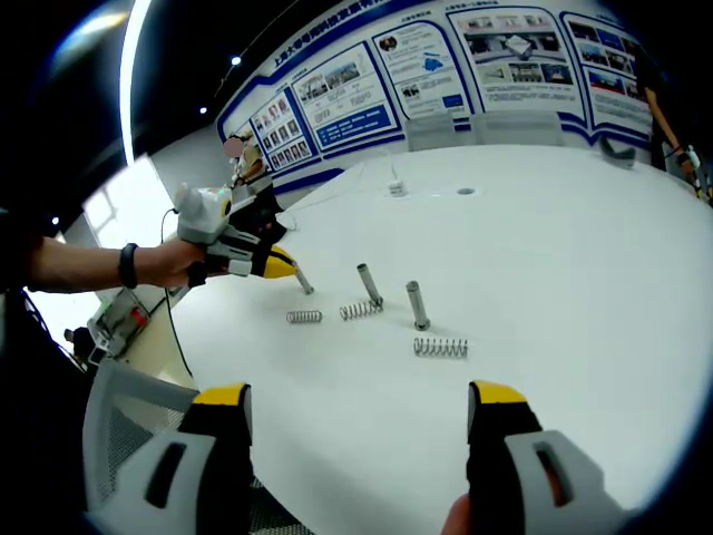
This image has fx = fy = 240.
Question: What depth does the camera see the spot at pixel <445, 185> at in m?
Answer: Roughly 0.52 m

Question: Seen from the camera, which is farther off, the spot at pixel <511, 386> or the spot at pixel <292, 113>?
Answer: The spot at pixel <292, 113>

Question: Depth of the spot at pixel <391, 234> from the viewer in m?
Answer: Roughly 0.41 m

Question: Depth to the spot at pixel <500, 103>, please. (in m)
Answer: Roughly 1.26 m

